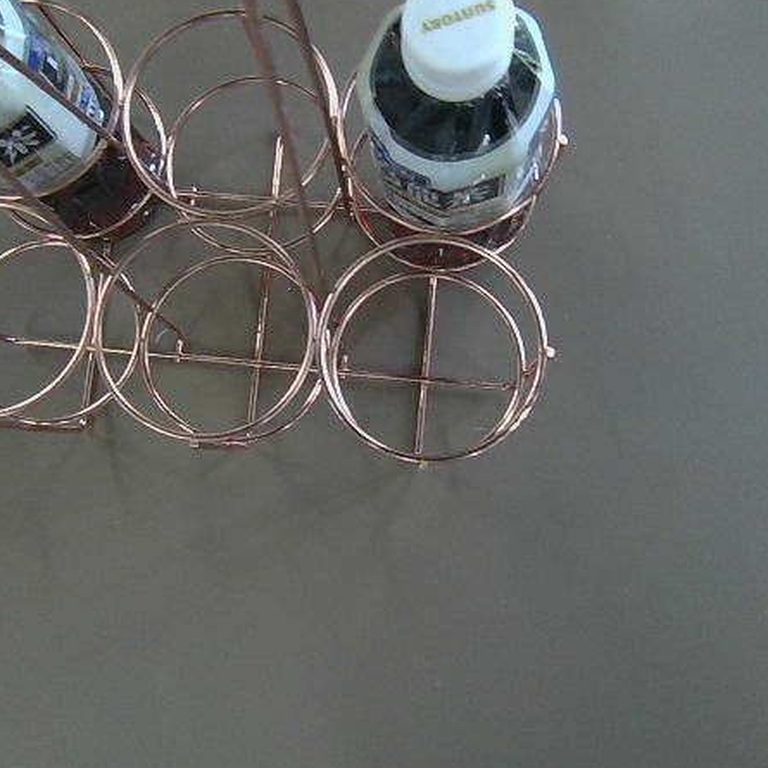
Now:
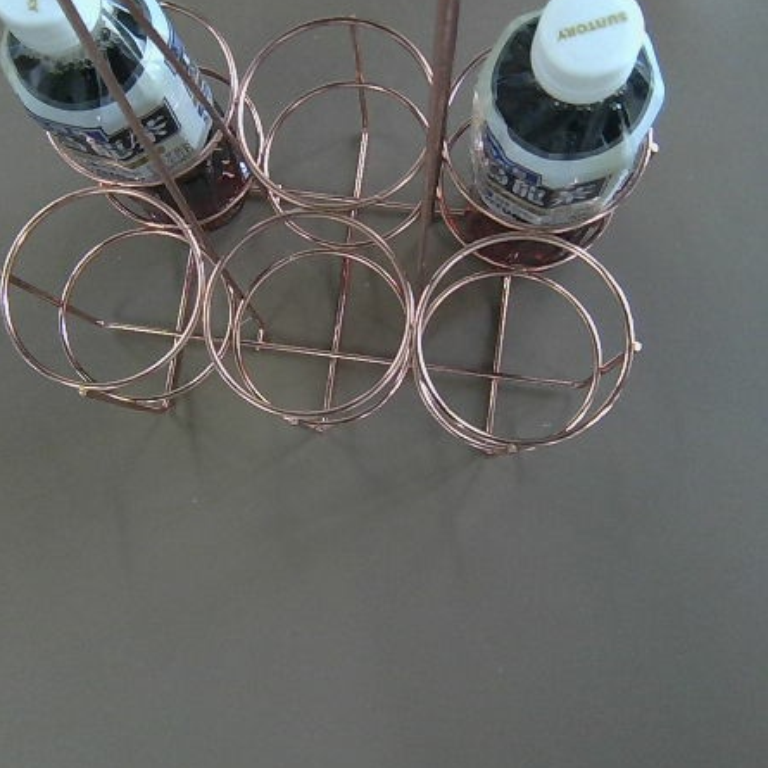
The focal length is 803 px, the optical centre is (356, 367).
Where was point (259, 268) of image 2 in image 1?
[168, 277]
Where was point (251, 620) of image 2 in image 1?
[180, 643]
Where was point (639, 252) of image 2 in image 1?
[568, 246]
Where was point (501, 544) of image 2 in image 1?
[435, 553]
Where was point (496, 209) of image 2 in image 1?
[400, 211]
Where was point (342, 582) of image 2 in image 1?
[273, 600]
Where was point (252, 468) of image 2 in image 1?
[176, 486]
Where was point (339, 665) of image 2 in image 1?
[273, 685]
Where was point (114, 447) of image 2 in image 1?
[30, 470]
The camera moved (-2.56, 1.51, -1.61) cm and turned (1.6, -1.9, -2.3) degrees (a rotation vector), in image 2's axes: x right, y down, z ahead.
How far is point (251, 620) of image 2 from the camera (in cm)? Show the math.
Same point in image 1: (180, 643)
Lens distortion: small
Without the rotation = (180, 643) rotated by (-1.6, 1.9, 2.3) degrees = (195, 659)
Parallax in x = 195 - 251 = -56 px
Pixels from centre = 195 - 356 = -161 px
Depth = (focal length * move right - pixels from centre * move ahead) / parallax = (803 * (-2.56) - (-161) * (-1.61)) / (-56) = (-2055.68 - 259.21) / (-56) = -2314.89 / (-56) = 41.3 cm
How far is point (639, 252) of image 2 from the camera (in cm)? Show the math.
Same point in image 1: (568, 246)
Lens distortion: small
Without the rotation = (568, 246) rotated by (-1.6, 1.9, 2.3) degrees = (600, 277)
Parallax in x = 600 - 639 = -39 px
Pixels from centre = 600 - 356 = 244 px
Depth = (focal length * move right - pixels from centre * move ahead) / parallax = (803 * (-2.56) - 244 * (-1.61)) / (-39) = (-2055.68 - (-392.84)) / (-39) = -1662.84 / (-39) = 42.6 cm
